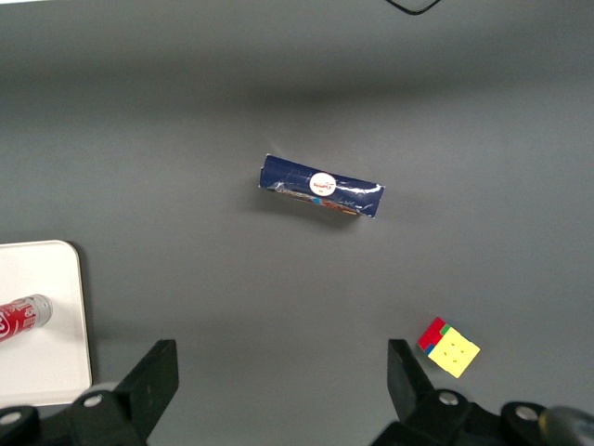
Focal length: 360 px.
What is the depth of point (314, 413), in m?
0.587
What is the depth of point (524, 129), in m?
0.570
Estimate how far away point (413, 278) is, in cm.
57.9
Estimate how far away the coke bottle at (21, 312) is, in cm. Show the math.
True span ≈ 4.9 cm
Endpoints: (17, 299), (28, 330)
Apparent span = √((28 − 17)² + (330 − 299)²) = 33 px
Distance from the camera = focal length × true span ÷ apparent span = 360 × 4.9 ÷ 33 = 53.5 cm
